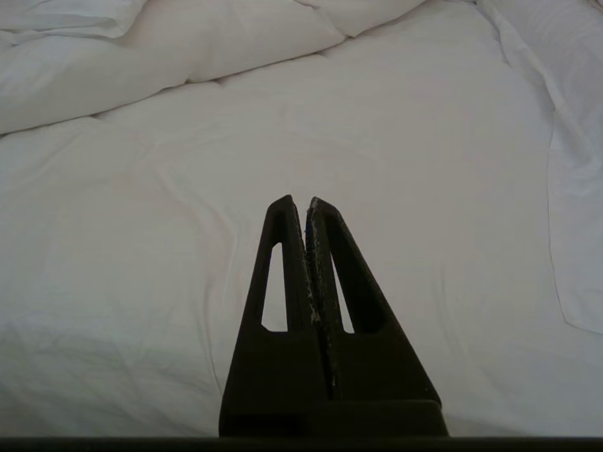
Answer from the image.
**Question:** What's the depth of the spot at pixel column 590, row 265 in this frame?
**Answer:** 35.6 cm

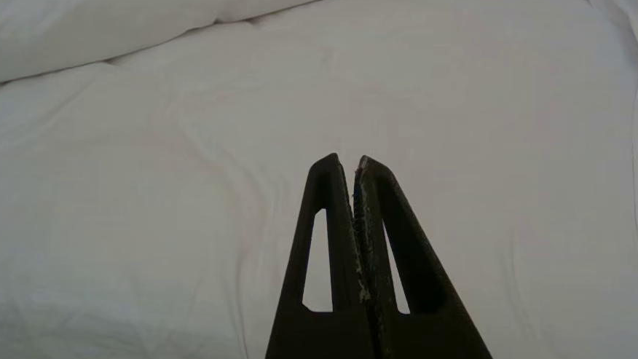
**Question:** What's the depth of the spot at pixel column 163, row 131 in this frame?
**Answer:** 44.8 cm

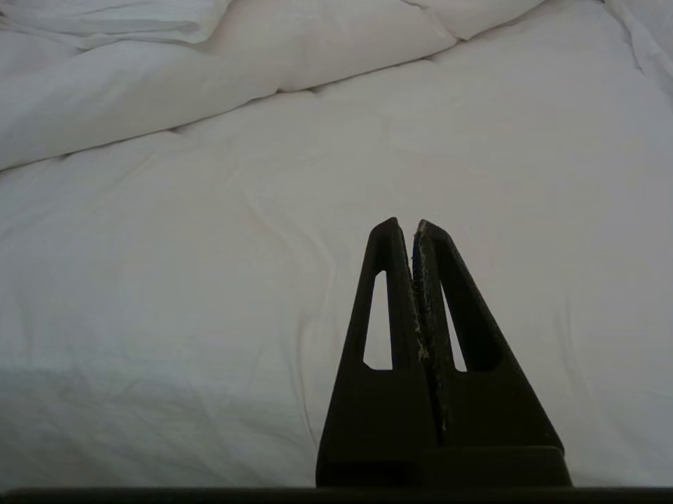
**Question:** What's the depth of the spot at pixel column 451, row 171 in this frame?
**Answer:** 46.4 cm

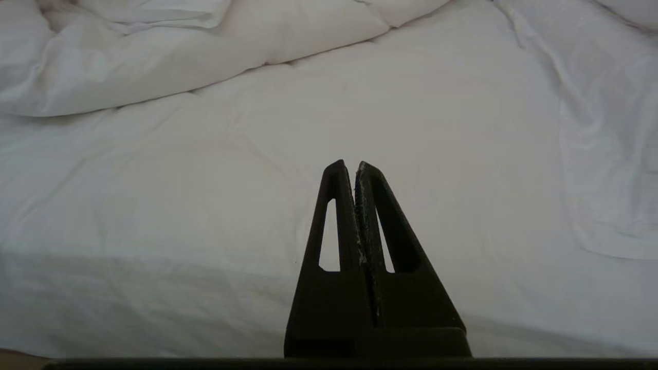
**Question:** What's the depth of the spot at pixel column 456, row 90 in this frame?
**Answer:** 54.5 cm

